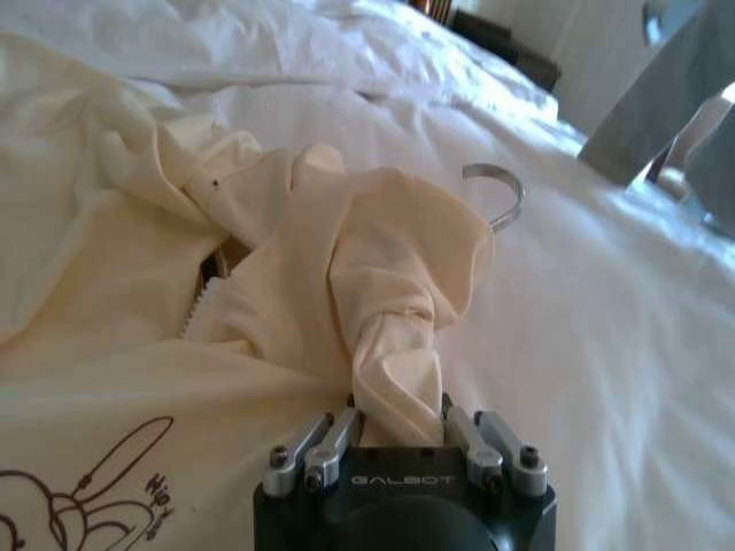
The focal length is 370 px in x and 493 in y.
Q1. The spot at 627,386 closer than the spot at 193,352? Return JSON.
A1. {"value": false}

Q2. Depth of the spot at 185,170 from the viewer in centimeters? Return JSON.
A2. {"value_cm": 25.1}

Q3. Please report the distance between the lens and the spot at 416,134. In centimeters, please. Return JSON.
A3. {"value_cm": 57.0}

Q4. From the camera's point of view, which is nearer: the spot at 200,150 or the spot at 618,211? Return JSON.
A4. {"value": "spot at 200,150"}

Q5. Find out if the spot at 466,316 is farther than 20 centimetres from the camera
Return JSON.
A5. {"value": true}

